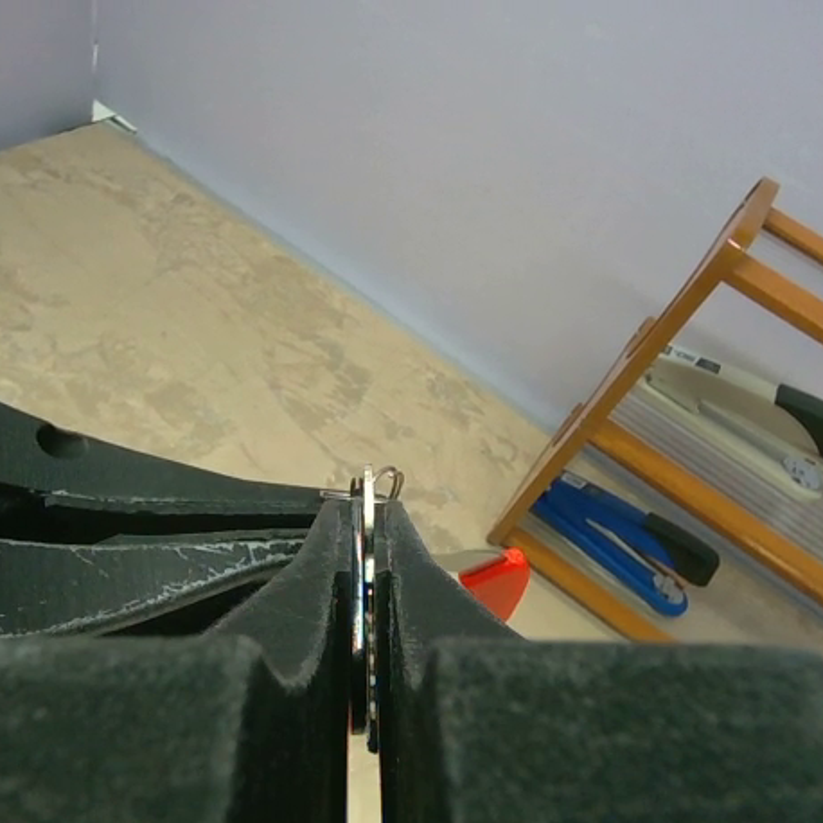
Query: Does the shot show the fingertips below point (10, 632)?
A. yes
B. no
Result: B
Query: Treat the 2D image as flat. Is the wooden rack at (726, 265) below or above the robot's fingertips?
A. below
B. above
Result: B
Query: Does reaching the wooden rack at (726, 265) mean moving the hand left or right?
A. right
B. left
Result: A
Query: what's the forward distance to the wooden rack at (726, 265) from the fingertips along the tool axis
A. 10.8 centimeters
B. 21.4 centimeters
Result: B
